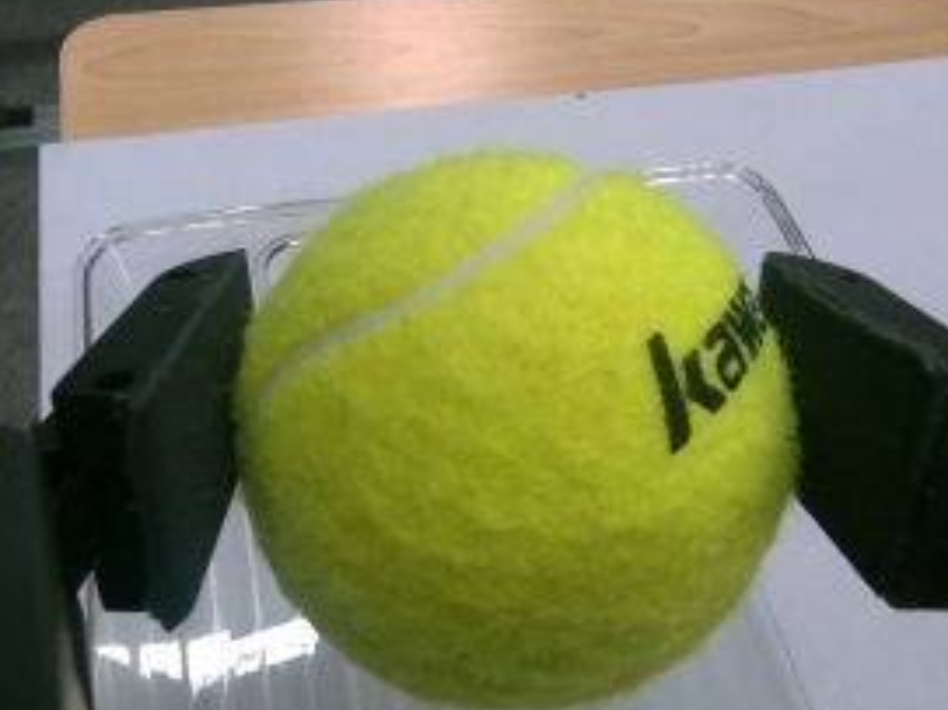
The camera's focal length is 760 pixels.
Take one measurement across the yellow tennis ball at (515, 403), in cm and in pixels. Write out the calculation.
True size: about 5.2 cm
Edges: (515, 152), (515, 708)
Apparent size = 708 - 152 = 556 px
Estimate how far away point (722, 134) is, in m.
0.304
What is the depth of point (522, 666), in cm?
6.7
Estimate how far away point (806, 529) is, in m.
0.212
